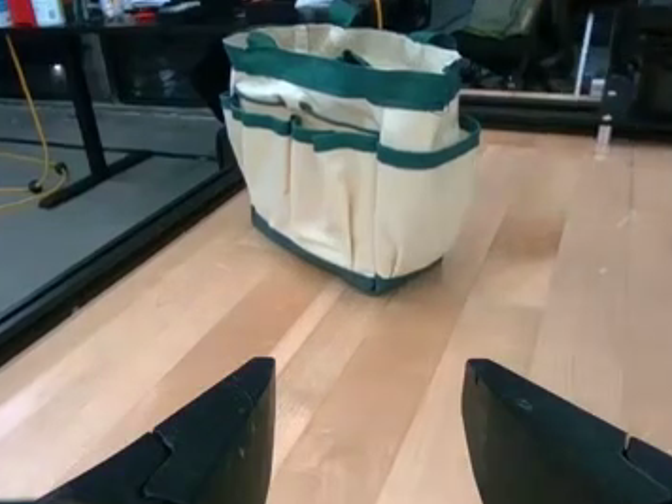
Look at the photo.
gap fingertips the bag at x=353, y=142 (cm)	26.7
